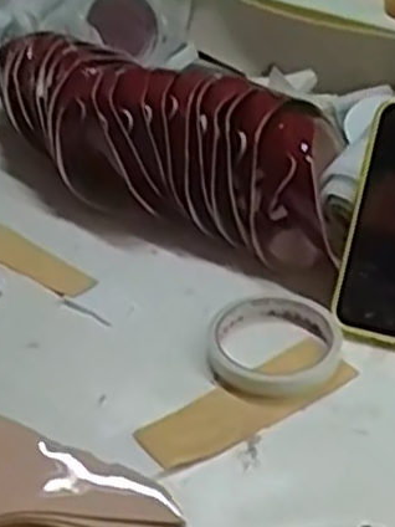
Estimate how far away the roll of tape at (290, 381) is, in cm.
63.0
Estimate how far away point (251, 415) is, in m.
0.60
